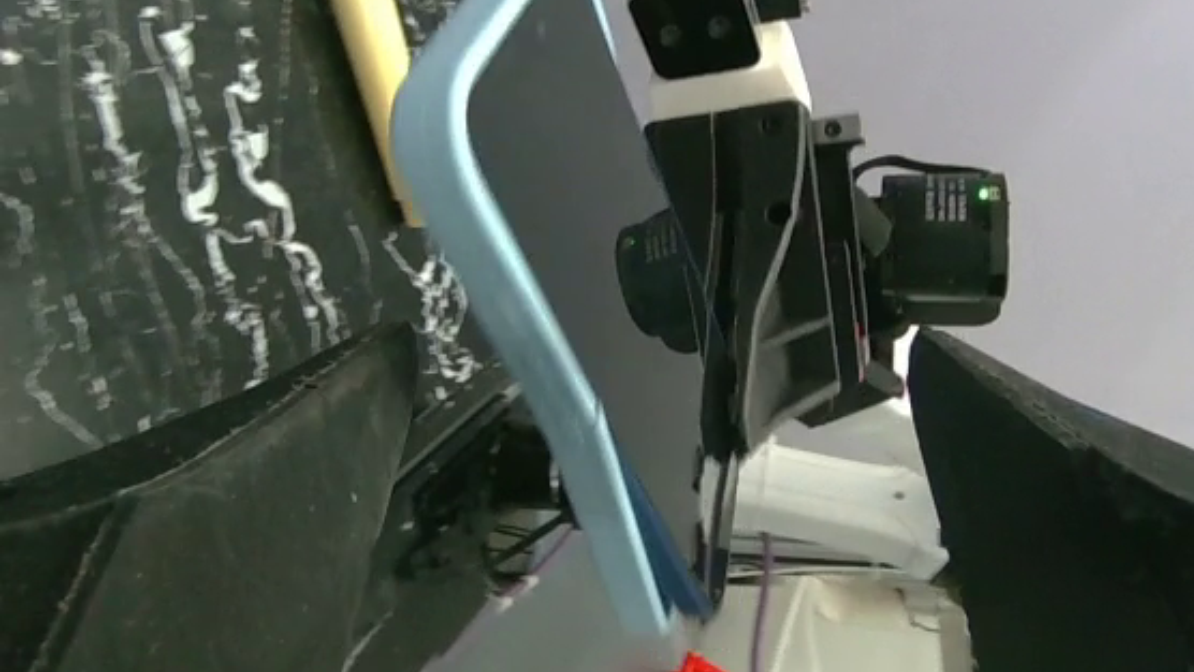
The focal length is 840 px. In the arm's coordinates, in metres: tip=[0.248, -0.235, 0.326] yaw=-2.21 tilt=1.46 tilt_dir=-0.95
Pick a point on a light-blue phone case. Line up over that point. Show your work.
Light-blue phone case: pixel (437, 159)
Going straight down, the gripper lands at: (601, 350)
Offset right in the image: about -0.048 m
Offset up in the image: about 0.016 m
Image right, in the arm's axes = (cos(yaw), sin(yaw)) = (cos(-2.21), sin(-2.21)) = (-0.597, -0.803)
Image up, in the arm's axes = (-sin(yaw), cos(yaw)) = (0.803, -0.597)
Move = offset right * image right + offset up * image up = -0.048 * (-0.597, -0.803) + 0.016 * (0.803, -0.597) = (0.042, 0.029) m
Target = tip + move = (0.248, -0.235) + (0.042, 0.029) = (0.290, -0.206) m
Length of the move = sqrt(0.042^2 + 0.029^2) = 0.051 m
Lined up before the move (within 0.02 m)? 0.051 >= 0.02, so no
